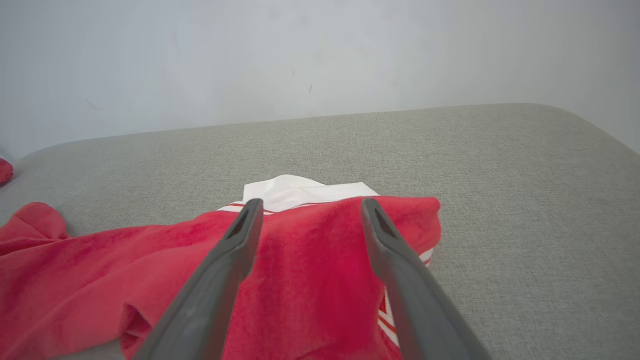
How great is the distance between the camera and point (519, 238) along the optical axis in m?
0.18

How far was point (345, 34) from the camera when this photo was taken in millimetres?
441

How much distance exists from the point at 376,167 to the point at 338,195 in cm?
6.2

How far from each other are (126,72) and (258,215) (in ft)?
2.08

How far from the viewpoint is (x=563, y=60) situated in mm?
425

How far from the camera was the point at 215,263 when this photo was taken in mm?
73

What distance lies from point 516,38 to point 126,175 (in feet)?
2.12

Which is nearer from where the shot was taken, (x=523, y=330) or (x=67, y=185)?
(x=523, y=330)

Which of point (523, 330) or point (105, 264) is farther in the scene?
point (105, 264)

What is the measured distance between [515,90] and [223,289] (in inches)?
24.15

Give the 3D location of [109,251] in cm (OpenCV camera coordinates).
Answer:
(-16.1, 5.6, 18.5)

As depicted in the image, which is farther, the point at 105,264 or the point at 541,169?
the point at 541,169

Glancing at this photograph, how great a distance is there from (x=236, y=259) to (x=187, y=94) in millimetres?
578

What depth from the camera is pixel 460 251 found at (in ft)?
0.57

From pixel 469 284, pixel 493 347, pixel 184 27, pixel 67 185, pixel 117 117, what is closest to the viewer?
pixel 493 347

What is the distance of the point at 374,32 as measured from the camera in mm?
435

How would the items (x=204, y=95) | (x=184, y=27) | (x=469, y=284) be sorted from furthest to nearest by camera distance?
(x=204, y=95), (x=184, y=27), (x=469, y=284)

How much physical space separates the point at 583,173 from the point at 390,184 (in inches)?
7.47

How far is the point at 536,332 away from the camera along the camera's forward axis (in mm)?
133

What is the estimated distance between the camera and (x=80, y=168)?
0.34 metres

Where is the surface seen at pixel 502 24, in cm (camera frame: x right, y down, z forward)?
(31.7, -26.5, 40.5)

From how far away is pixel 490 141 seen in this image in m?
0.28

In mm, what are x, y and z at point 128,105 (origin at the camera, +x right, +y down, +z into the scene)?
(-453, -175, 575)
